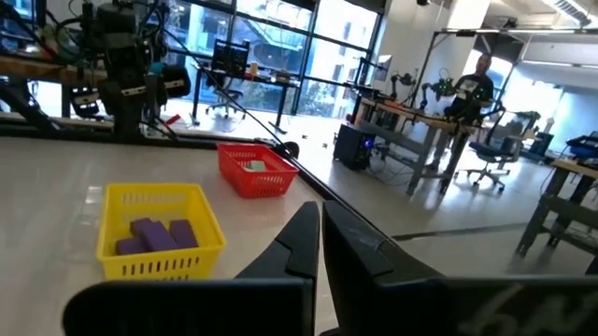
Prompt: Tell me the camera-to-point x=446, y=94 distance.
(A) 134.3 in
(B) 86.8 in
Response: (A)

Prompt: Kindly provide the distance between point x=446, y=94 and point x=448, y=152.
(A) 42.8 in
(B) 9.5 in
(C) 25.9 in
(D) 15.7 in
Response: (C)

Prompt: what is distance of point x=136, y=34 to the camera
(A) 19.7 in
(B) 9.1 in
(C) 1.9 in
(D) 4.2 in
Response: (A)

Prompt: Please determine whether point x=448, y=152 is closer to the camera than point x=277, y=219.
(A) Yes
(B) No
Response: (B)

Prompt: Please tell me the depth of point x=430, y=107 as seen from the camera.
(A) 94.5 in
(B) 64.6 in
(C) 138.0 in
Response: (C)

